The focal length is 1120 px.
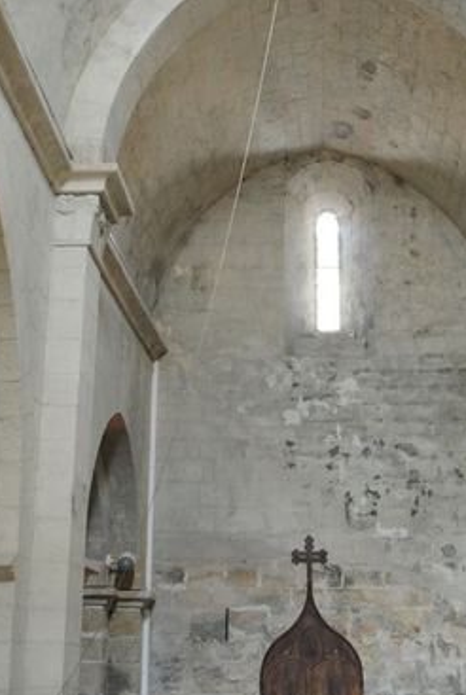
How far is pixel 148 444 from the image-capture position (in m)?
13.4

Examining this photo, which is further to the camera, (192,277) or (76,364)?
(192,277)

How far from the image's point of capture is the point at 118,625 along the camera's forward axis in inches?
499

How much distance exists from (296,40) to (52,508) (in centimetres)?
591

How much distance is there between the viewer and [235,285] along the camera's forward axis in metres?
14.4

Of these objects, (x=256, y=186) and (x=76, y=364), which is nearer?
(x=76, y=364)

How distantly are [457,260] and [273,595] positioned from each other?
477 cm

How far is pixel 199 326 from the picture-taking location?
14.2 m

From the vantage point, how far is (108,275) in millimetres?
10412

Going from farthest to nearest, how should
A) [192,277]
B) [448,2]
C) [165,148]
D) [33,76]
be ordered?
[192,277] → [165,148] → [448,2] → [33,76]

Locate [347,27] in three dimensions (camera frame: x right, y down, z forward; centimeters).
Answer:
(120, -337, 1164)

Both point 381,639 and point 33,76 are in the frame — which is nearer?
point 33,76

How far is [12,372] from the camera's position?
825 cm

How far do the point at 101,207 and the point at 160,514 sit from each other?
511 centimetres

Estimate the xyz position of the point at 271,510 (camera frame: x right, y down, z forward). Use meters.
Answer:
(0.47, 1.94, 13.52)

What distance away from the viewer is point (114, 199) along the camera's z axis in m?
9.64

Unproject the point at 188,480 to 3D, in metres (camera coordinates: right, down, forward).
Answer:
(-0.53, 1.59, 13.67)

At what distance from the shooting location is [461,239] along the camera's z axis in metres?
14.3

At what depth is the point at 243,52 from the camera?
38.4 ft

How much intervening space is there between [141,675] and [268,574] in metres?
1.81

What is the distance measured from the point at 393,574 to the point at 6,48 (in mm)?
8102

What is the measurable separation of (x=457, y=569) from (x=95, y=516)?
4.25 m

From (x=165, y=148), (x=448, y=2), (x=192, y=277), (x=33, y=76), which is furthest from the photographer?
(x=192, y=277)
